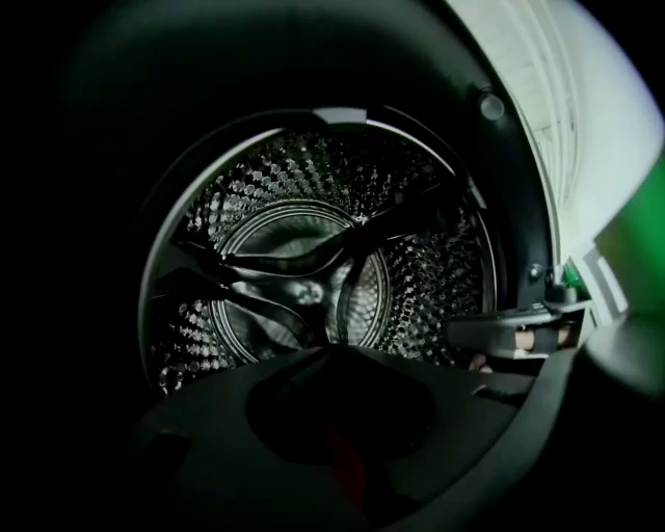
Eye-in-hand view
Prompt: Distance of the perforated steel drum located at (306, 231) from the lens? I need it in inches.
Response: 17.2

Prompt: How far away from the viewer does the spot at (335, 302) sit? I need it in inches.
Response: 18.4

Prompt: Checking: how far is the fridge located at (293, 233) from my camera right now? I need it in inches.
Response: not visible

Prompt: From the camera's point of view, is the spot at (282, 241) more than 39 inches away?
Response: nope

